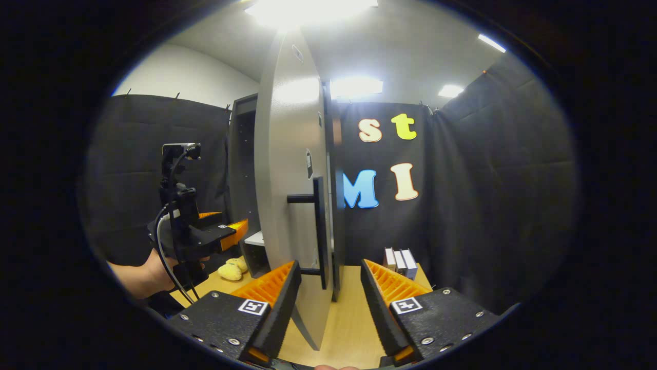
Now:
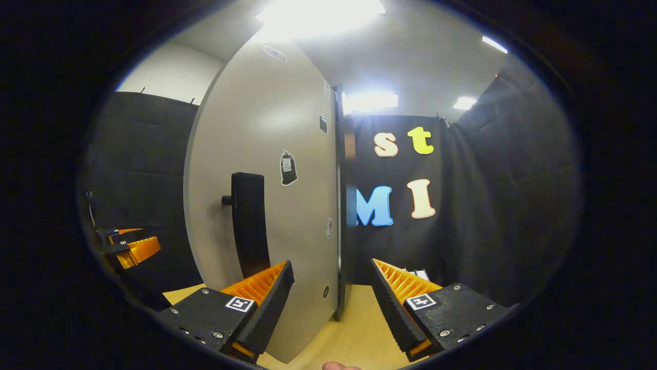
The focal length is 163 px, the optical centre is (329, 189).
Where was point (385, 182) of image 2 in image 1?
[370, 165]
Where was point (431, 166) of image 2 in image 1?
[414, 151]
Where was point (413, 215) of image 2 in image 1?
[397, 197]
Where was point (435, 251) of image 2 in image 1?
[419, 231]
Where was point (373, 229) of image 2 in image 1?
[359, 211]
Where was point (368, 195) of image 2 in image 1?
[354, 178]
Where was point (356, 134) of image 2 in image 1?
[342, 121]
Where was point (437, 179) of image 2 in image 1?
[420, 163]
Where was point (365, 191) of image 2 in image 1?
[350, 175]
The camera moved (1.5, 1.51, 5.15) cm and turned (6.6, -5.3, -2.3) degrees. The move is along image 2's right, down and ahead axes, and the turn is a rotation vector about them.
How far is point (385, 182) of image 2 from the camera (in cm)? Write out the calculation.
In image 1: (370, 165)
Lens distortion: small
Without the rotation = (370, 165) rotated by (-6.6, 5.3, 2.3) degrees = (387, 186)
Shift in y = 186 - 182 = 4 px, too small to triangulate
Depth ≈ 104.6 cm
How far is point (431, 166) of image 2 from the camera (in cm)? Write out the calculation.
In image 1: (414, 151)
Lens distortion: too large to triangulate
Depth ≈ 99.0 cm
